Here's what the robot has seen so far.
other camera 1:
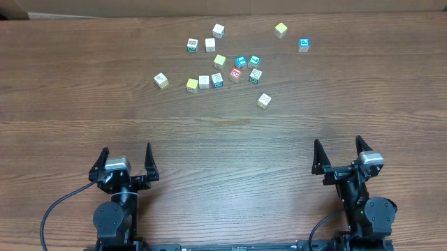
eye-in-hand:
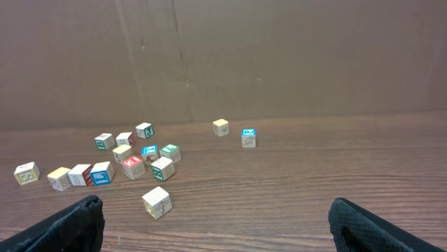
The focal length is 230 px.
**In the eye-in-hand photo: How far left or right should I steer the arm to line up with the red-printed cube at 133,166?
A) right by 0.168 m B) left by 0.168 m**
B) left by 0.168 m

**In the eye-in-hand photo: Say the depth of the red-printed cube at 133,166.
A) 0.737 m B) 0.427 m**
B) 0.427 m

